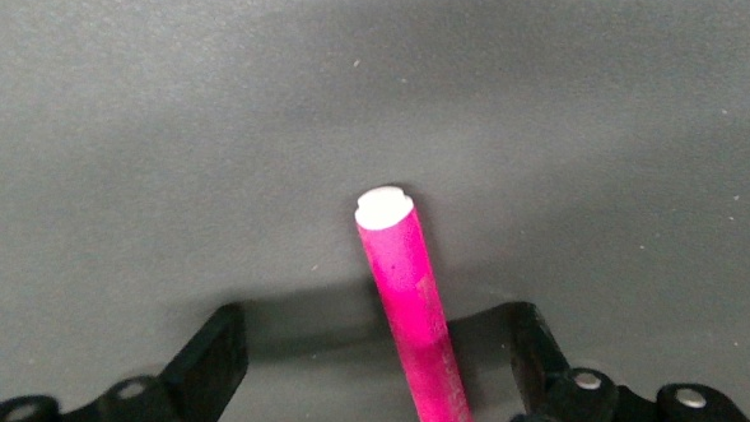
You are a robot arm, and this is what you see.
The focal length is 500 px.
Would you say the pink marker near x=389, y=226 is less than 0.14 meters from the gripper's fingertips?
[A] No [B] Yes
[B]
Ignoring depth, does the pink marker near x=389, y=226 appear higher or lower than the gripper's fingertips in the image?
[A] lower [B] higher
[B]
